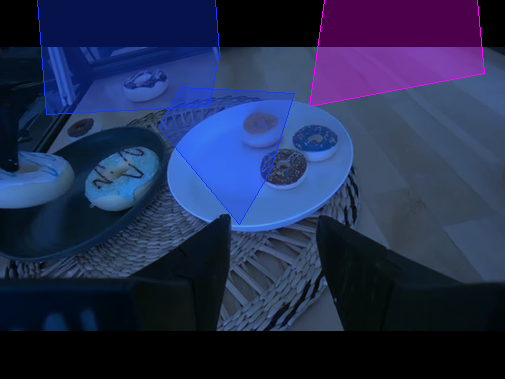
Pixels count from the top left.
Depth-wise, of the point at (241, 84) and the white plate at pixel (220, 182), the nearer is the white plate at pixel (220, 182).
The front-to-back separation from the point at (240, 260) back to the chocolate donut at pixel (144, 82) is 24 cm.
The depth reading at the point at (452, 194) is 23 cm.
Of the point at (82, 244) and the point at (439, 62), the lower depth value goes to the point at (82, 244).
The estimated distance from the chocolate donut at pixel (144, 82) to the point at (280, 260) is 41 cm.
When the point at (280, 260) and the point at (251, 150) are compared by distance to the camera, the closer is the point at (280, 260).
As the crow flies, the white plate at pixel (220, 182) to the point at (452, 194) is 22 cm.
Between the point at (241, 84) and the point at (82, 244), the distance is 35 cm.
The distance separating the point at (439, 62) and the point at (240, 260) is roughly 43 cm.
